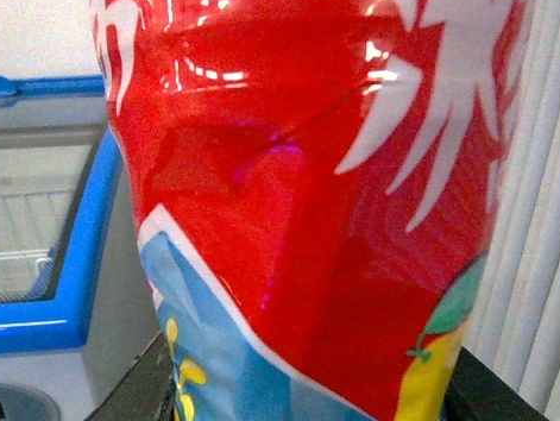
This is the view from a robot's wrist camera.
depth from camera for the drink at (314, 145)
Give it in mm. 55
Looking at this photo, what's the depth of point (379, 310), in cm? 6.1
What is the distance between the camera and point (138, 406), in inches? 2.6
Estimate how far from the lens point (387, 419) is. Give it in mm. 64
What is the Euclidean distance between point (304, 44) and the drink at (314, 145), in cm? 1.2
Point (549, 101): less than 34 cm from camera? No
